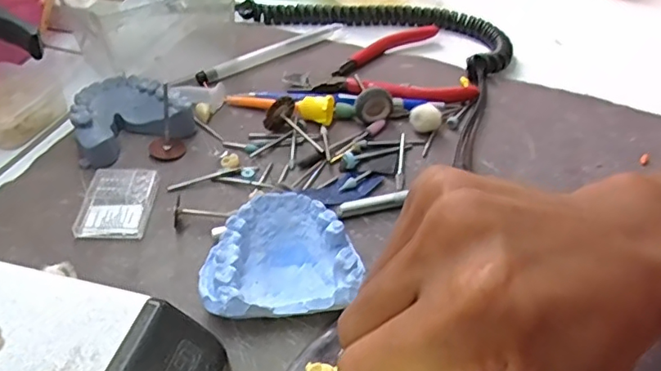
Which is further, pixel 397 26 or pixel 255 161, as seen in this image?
pixel 397 26

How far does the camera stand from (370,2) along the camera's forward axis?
0.452m

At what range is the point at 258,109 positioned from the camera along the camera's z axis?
1.178 ft

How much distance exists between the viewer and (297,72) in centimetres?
39.1

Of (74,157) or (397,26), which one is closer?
(74,157)

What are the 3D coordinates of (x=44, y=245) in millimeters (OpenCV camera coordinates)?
(-141, 30, 275)

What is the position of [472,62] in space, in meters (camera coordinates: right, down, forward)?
(0.099, -0.086, 0.387)

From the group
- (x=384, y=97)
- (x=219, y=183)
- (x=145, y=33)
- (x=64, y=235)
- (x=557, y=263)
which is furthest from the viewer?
(x=145, y=33)

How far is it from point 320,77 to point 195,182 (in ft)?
0.405

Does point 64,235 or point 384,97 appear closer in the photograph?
point 64,235

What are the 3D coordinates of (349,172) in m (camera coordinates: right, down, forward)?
(0.011, -0.007, 0.321)

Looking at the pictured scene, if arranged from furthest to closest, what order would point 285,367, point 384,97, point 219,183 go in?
point 384,97 → point 219,183 → point 285,367

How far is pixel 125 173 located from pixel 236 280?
4.39 inches

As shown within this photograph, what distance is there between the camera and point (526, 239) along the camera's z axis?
155 millimetres

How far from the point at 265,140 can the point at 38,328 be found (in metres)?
0.190

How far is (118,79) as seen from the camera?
0.343m

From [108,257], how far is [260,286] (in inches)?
3.23

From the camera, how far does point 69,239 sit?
279 millimetres

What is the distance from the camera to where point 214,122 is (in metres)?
0.352

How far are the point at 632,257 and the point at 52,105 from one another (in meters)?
0.328

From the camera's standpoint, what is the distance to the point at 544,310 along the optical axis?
0.142m

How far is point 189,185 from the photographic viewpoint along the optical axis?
308 mm

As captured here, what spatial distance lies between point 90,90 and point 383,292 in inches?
9.91
